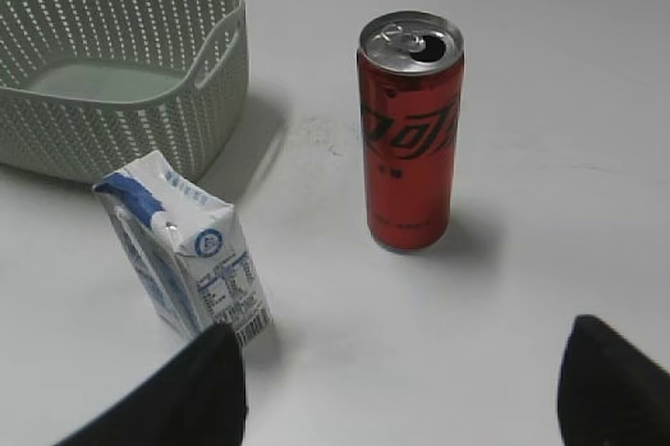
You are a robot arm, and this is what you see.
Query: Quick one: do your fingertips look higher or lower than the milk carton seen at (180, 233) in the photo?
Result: Lower.
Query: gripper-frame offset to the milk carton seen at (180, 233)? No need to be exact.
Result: Left by 10 centimeters, down by 4 centimeters and forward by 16 centimeters.
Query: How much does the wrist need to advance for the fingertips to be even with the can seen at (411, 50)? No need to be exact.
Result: 23 centimeters.
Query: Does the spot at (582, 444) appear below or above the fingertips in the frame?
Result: Below.
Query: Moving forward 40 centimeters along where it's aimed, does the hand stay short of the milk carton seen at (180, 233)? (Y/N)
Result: N.
